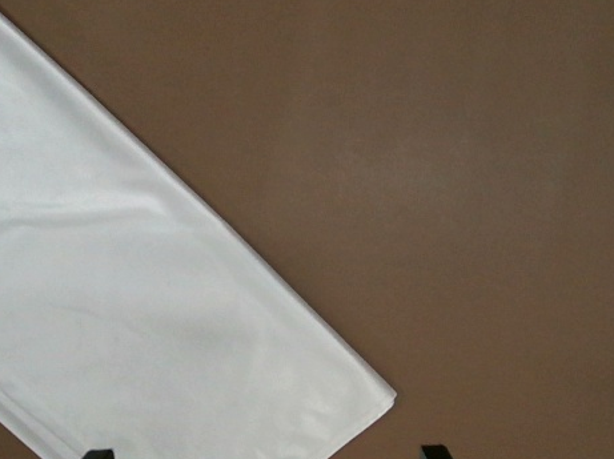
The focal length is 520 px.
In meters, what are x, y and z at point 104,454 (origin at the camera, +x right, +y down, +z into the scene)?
(-0.057, 0.063, 0.140)

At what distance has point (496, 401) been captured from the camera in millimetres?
492

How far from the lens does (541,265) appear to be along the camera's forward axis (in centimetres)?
48.0

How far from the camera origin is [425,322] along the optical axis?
19.39 inches

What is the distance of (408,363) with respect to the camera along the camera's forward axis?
0.497 meters

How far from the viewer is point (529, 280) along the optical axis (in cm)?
48.1

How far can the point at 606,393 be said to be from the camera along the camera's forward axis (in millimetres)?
485

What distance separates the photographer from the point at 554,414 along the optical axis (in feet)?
1.604

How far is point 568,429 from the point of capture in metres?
0.489

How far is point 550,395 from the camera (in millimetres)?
488
